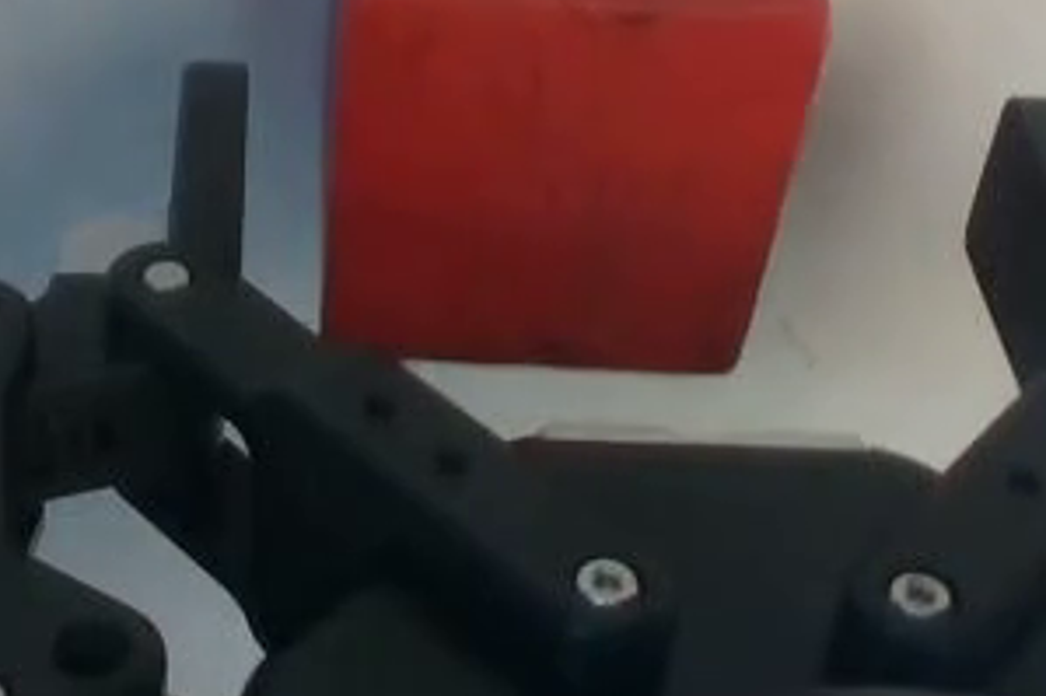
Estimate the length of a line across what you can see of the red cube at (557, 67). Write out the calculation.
True size ~ 4.9 cm
Edge pixels: (338, 53), (812, 84)
Size in pixels = sqrt((812 - 338)**2 + (84 - 53)**2) = 475 px
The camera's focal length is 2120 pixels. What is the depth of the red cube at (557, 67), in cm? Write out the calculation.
Depth = focal length * true size / size in pixels = 2120 * 4.9 / 475 = 21.9 cm
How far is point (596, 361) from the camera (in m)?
0.245
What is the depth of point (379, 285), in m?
0.237
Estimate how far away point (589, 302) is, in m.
0.239
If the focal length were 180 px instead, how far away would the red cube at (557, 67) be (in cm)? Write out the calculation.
Depth = focal length * true size / size in pixels = 180 * 4.9 / 475 = 1.9 cm
